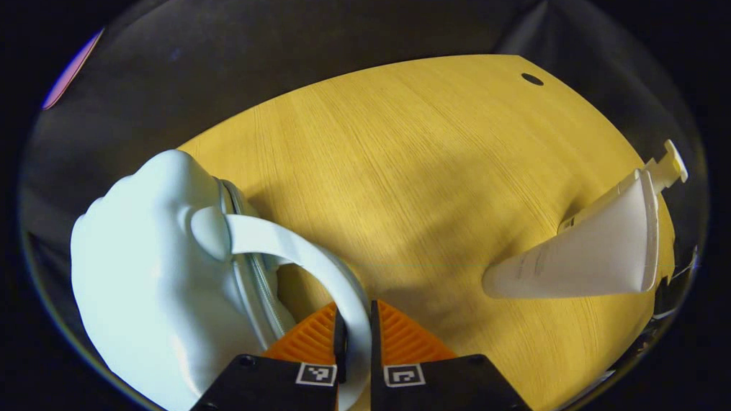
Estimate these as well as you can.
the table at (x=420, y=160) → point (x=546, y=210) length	0.167 meters
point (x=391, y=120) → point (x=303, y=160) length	0.130 meters
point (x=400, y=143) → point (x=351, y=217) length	0.120 meters
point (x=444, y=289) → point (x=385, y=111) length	0.262 meters
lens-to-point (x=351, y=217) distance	0.225 meters
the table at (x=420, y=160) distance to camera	0.253 meters
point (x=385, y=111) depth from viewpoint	0.297 meters
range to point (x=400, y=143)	0.267 meters
